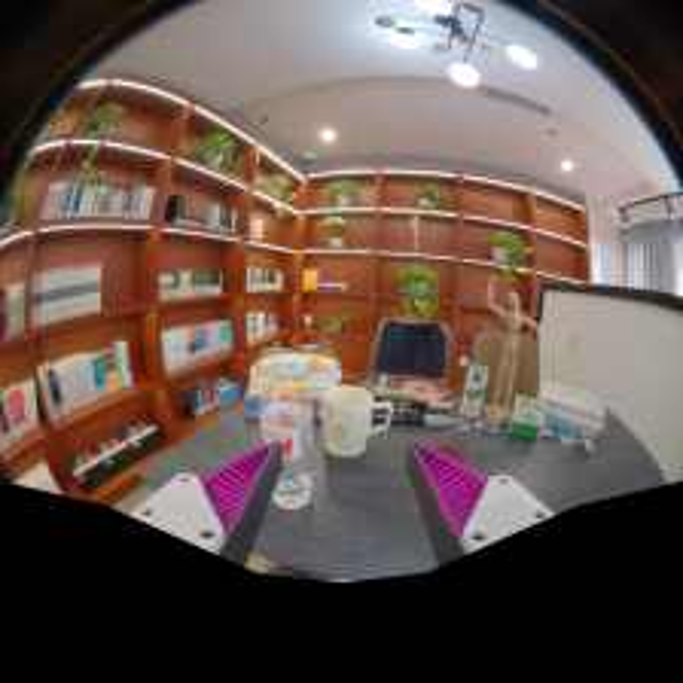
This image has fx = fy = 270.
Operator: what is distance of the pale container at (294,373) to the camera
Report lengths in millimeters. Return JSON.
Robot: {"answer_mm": 297}
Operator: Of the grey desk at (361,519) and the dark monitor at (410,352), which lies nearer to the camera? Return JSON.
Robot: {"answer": "grey desk"}
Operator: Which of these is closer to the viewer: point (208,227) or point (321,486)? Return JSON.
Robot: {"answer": "point (321,486)"}
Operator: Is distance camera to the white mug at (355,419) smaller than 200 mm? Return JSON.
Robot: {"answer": false}
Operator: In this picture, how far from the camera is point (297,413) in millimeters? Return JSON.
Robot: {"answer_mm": 291}
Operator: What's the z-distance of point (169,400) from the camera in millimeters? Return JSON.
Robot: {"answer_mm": 1316}
